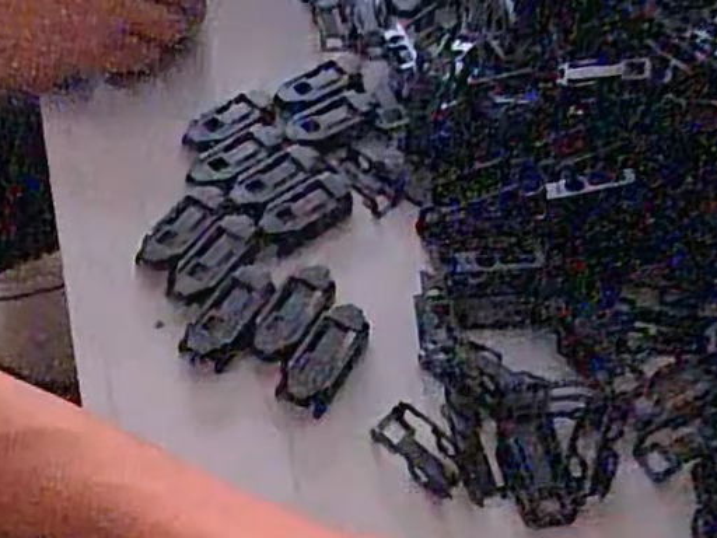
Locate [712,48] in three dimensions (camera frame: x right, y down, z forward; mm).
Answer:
(165, -103, 420)

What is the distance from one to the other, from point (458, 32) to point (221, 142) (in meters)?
0.154

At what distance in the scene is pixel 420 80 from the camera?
0.461m

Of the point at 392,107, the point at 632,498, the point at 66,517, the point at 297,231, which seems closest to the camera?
the point at 66,517

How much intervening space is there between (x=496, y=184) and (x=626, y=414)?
0.119 m

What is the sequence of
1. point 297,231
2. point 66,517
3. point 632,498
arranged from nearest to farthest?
point 66,517 < point 632,498 < point 297,231

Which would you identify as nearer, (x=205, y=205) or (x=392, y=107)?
(x=205, y=205)

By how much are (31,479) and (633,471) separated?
0.227 m

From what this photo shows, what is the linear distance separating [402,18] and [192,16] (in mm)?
119

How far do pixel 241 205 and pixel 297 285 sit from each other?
0.171 ft

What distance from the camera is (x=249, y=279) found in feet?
1.260

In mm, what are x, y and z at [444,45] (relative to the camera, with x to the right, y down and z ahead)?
(47, -123, 488)

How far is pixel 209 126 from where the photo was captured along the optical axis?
1.439ft

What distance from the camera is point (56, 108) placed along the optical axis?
17.86 inches

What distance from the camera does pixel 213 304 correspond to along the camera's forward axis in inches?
14.84

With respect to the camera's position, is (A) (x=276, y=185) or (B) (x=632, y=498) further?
(A) (x=276, y=185)

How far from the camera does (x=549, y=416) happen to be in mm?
362

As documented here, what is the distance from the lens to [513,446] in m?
0.355

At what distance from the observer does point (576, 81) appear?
0.423m

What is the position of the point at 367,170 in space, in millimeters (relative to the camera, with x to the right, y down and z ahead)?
(4, -49, 434)

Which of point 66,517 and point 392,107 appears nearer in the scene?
point 66,517

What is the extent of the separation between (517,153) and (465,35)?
104 millimetres

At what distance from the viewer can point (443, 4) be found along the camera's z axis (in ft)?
1.663
